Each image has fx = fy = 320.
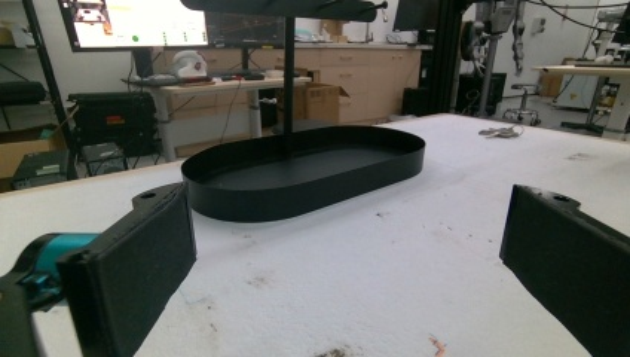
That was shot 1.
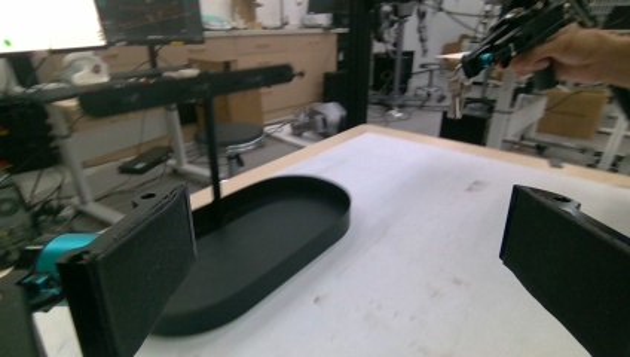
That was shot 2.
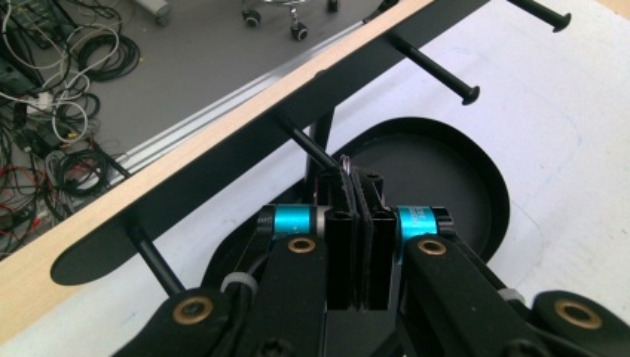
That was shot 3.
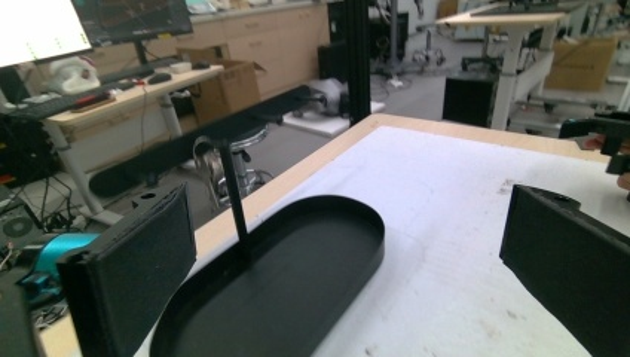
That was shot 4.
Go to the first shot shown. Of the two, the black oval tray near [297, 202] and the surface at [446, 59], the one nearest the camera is the black oval tray near [297, 202].
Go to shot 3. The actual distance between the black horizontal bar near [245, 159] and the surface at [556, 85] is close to 0.40 m.
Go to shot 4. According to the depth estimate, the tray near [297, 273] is 0.38 m from the camera.
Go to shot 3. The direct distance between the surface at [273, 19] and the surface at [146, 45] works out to 0.49 m.
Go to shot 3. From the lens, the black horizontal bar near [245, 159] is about 0.13 m away.
